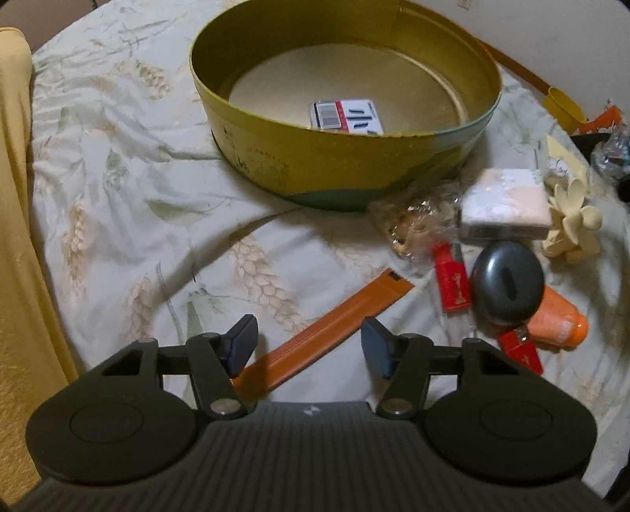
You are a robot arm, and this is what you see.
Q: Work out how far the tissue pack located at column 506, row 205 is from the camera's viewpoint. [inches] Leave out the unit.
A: 6.7
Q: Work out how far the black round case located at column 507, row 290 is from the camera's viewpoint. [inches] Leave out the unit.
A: 6.3
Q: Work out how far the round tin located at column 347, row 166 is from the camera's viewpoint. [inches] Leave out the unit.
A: 6.4
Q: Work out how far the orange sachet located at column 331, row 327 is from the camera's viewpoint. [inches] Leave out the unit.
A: 6.9
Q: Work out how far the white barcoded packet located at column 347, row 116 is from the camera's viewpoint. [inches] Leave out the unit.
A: 7.9
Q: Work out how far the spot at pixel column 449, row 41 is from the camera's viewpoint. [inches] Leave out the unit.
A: 9.0
